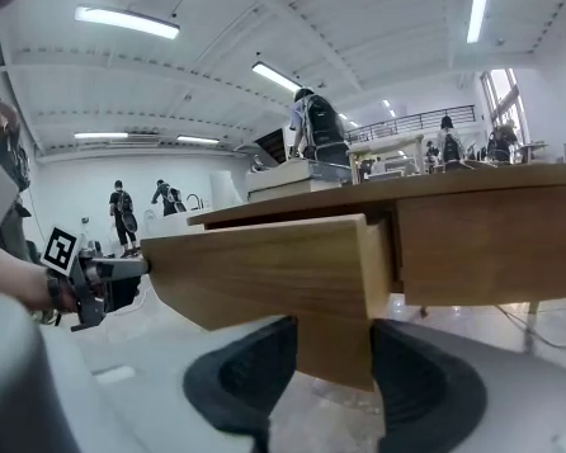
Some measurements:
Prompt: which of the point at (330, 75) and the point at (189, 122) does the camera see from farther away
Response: the point at (189, 122)

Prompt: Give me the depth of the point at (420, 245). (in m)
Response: 0.14 m

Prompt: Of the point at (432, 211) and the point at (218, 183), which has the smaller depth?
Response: the point at (432, 211)

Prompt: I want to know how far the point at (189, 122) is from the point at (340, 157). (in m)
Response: 4.73 m

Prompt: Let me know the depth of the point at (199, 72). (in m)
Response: 2.83 m

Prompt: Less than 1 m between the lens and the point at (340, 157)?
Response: no

